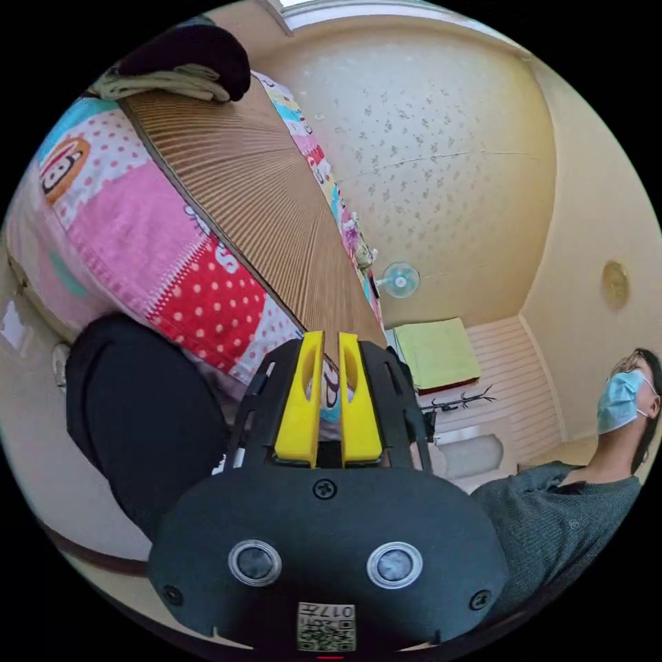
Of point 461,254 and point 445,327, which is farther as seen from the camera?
point 445,327

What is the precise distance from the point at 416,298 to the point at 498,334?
1572mm

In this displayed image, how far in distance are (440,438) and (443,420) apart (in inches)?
9.38

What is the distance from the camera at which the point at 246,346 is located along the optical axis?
228 millimetres

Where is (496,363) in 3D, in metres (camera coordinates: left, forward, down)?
(-2.339, 2.208, 0.354)

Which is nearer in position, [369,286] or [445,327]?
[369,286]

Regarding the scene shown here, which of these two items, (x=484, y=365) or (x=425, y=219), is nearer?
(x=425, y=219)

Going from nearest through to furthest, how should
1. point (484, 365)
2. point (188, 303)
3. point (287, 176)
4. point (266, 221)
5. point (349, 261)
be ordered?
point (188, 303) < point (266, 221) < point (287, 176) < point (349, 261) < point (484, 365)

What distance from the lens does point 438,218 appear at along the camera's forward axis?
1463mm

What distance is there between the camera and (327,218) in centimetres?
76.2

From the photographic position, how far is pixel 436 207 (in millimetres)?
1382

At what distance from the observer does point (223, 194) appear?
209mm

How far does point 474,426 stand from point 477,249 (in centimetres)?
215.7

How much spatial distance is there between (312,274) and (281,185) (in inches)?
10.01

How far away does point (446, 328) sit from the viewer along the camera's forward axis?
246.7 centimetres

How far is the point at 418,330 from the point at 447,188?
5.852 ft

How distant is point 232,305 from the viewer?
0.685 ft

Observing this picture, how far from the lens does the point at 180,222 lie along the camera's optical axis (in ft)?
0.48

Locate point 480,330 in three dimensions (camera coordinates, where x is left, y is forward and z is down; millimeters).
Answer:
(-2253, 2507, -120)

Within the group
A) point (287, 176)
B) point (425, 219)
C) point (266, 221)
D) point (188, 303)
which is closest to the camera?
point (188, 303)

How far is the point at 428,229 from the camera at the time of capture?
5.158ft

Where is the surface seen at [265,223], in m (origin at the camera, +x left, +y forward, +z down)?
(0.127, 0.309, -0.211)

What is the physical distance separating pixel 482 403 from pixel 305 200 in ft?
9.52
